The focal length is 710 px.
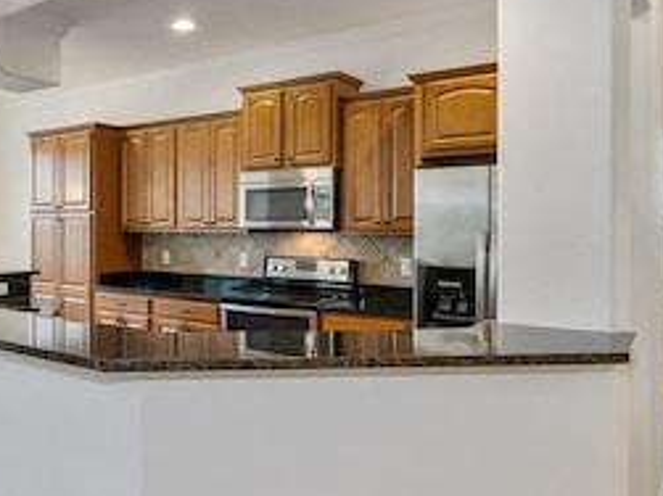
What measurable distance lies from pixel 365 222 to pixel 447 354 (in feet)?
9.29

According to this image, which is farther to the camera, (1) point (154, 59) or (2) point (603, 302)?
(1) point (154, 59)

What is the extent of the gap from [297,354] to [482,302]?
2.31m

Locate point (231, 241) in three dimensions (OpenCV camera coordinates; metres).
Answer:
(-0.88, -0.06, 5.92)

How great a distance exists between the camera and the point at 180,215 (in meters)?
5.67

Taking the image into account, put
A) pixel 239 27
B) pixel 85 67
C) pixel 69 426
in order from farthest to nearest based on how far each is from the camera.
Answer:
pixel 85 67, pixel 239 27, pixel 69 426

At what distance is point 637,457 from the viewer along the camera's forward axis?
3.51 m

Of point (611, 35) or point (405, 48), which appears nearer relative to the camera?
point (611, 35)

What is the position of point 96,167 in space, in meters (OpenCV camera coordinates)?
(-2.03, -0.69, 5.77)

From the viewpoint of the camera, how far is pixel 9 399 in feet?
7.18

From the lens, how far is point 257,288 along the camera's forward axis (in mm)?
5524

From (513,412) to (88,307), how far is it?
447 cm

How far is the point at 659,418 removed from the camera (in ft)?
12.1

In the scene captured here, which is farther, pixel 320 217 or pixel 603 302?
pixel 320 217

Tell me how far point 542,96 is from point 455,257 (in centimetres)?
186

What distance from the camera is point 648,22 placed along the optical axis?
347 cm

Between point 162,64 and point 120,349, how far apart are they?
166 inches

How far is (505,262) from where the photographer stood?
7.91ft

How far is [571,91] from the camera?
2.30 m

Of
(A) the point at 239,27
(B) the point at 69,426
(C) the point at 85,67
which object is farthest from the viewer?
(C) the point at 85,67

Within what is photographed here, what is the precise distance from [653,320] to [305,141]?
232 centimetres

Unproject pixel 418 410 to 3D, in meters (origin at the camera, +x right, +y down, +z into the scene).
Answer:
(0.21, 0.44, 2.07)

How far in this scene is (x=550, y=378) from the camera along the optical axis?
216 centimetres
